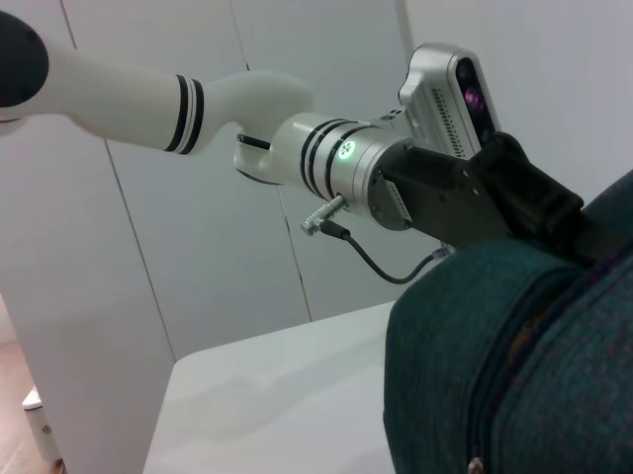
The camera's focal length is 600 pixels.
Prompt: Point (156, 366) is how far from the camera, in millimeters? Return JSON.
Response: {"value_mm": 1594}

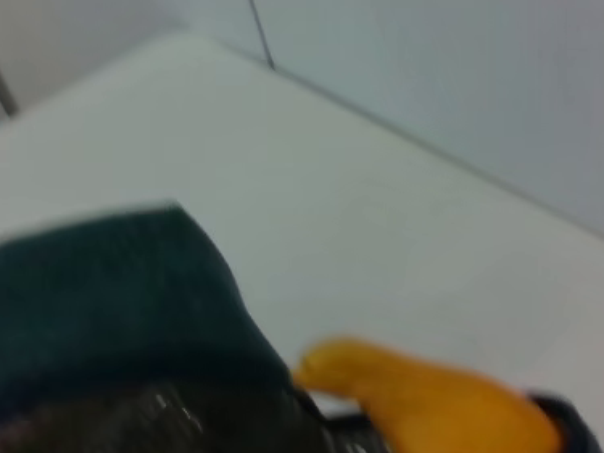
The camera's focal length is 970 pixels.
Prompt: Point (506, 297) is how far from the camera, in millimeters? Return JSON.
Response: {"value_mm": 448}

